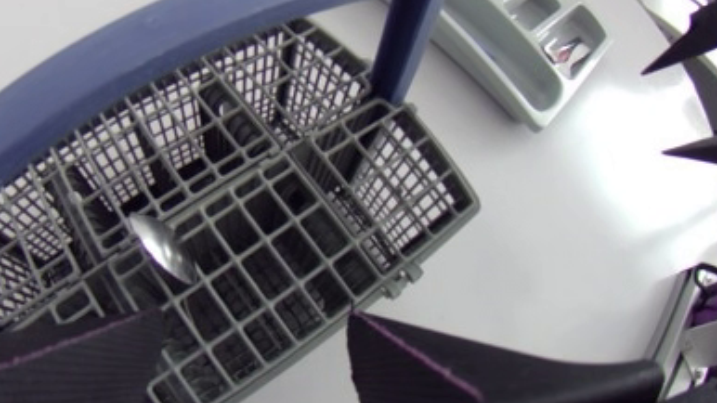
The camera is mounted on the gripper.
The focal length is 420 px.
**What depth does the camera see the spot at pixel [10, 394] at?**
about 4 cm

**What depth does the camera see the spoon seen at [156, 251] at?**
about 12 cm

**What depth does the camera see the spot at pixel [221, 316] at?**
about 15 cm

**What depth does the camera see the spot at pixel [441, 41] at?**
about 39 cm

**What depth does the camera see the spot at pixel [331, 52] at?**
about 21 cm

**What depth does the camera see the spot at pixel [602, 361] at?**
about 32 cm

